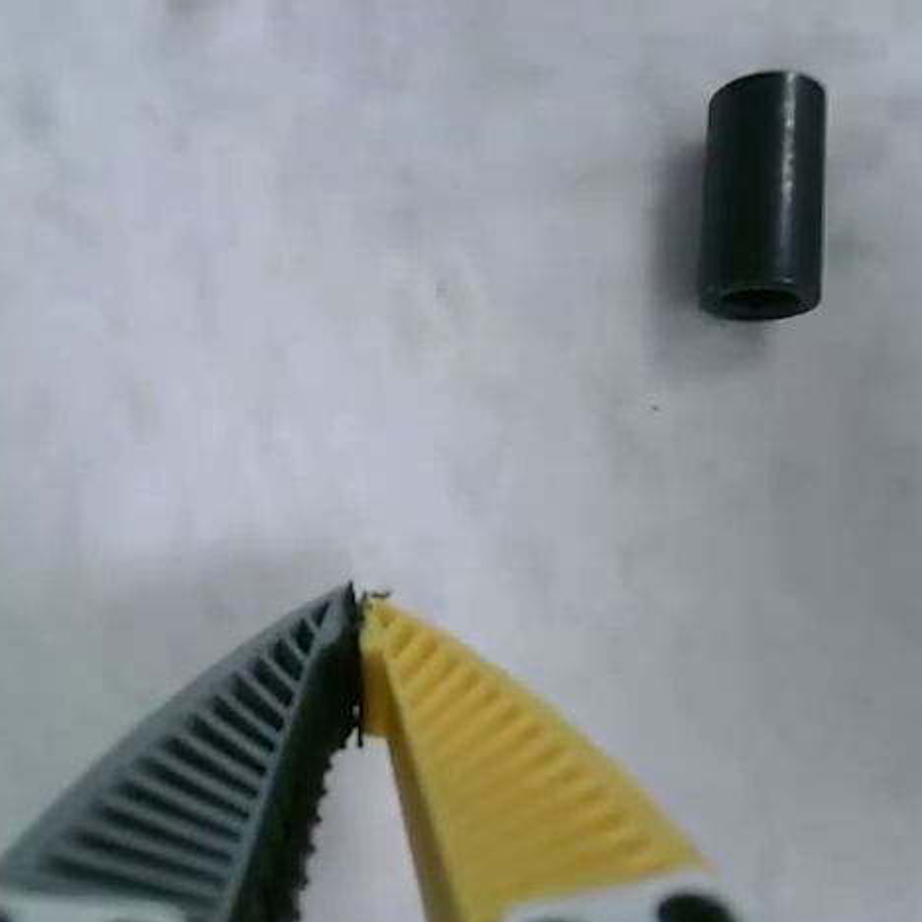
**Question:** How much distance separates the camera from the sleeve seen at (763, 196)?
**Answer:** 5.2 inches

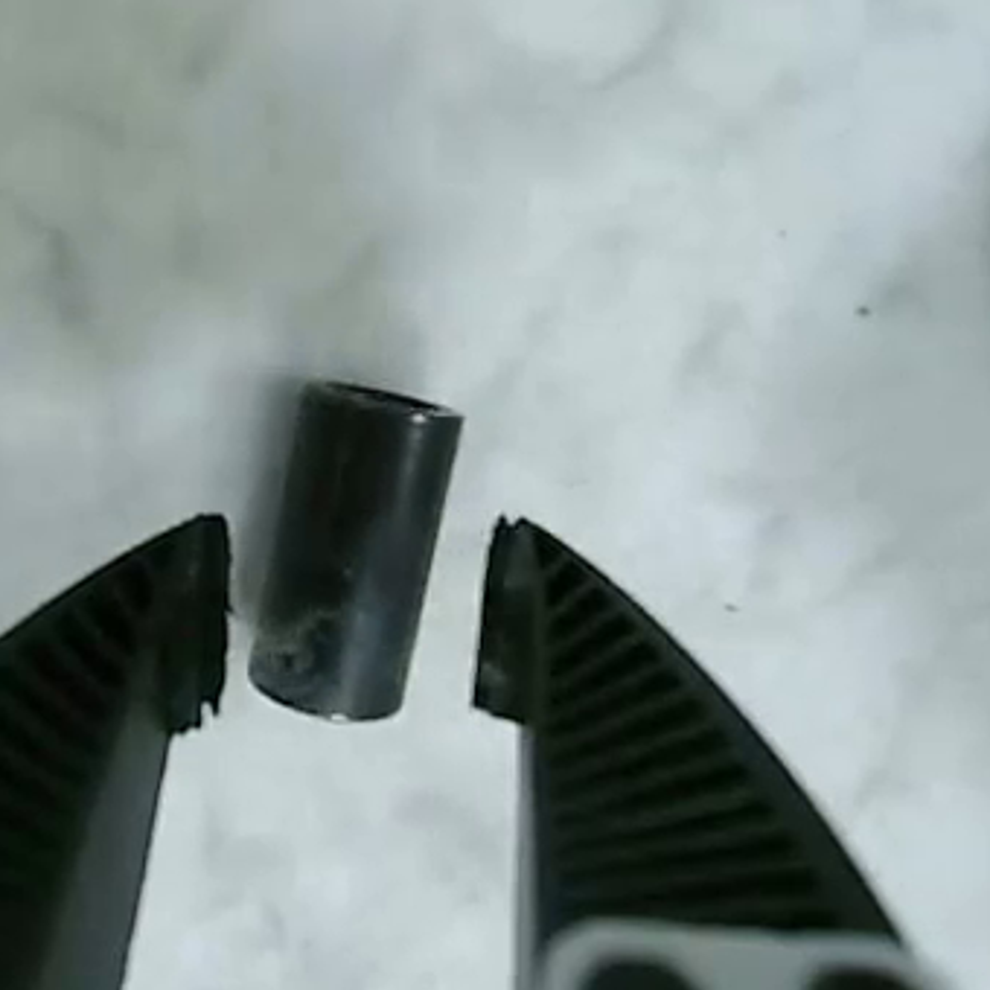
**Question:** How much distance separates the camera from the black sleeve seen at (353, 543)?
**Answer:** 5.3 inches

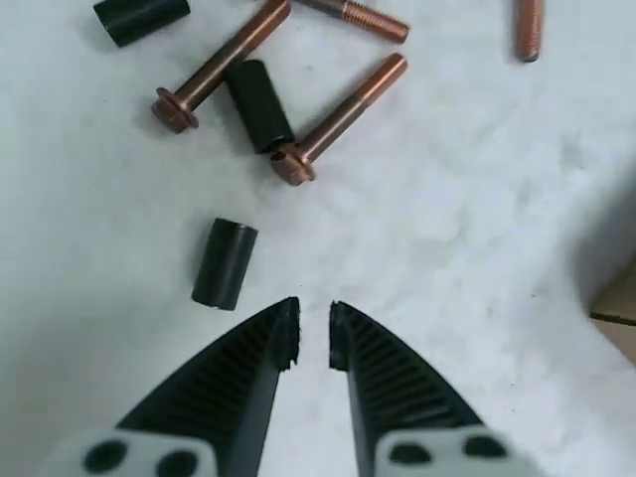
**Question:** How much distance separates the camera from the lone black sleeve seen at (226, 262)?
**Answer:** 6.7 inches

